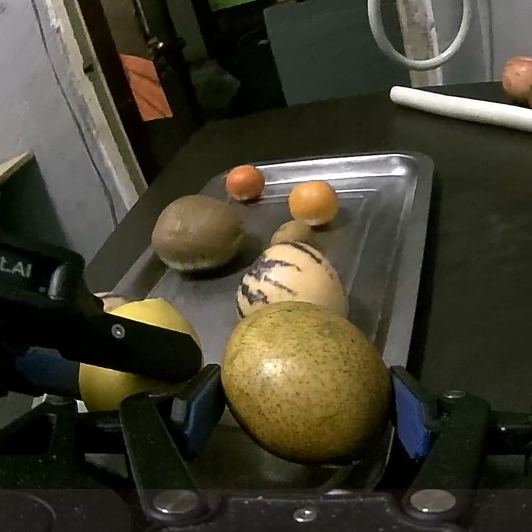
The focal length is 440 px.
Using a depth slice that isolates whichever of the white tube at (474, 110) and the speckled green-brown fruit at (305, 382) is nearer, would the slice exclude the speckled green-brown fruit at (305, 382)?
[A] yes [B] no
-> [B] no
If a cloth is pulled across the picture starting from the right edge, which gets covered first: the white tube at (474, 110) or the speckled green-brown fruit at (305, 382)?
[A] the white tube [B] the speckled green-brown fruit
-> [A] the white tube
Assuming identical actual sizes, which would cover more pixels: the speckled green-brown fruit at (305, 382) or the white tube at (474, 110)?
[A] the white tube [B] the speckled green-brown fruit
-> [B] the speckled green-brown fruit
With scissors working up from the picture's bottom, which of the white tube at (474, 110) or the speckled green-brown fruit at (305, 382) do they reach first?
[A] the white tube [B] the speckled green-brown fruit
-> [B] the speckled green-brown fruit
